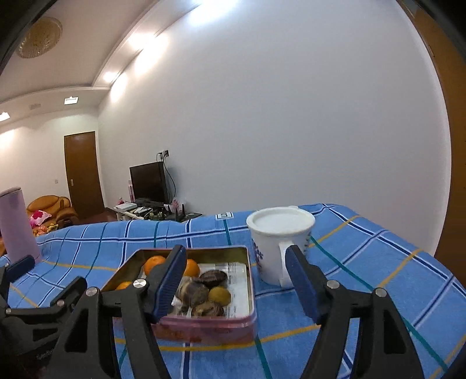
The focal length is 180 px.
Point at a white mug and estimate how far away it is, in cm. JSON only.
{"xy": [279, 228], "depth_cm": 22.9}
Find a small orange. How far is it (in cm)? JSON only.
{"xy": [149, 262], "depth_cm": 25.5}
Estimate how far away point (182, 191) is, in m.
1.764
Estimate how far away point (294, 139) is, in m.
1.056
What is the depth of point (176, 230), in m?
0.358
